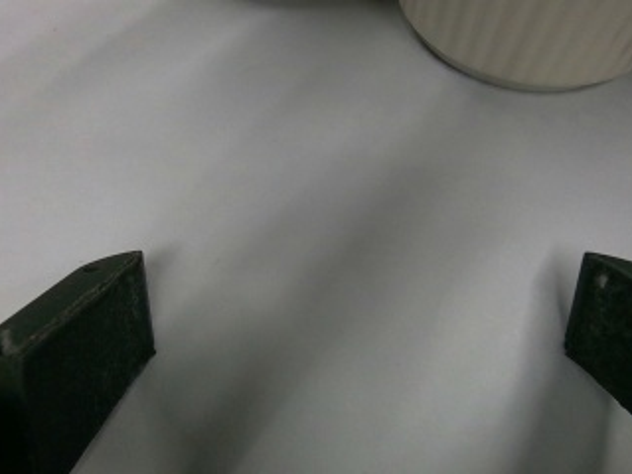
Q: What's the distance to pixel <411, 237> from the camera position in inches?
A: 4.2 inches
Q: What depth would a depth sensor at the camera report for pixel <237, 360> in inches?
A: 3.7 inches
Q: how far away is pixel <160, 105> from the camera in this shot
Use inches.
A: 5.0 inches
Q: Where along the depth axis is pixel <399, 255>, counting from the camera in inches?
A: 4.1 inches
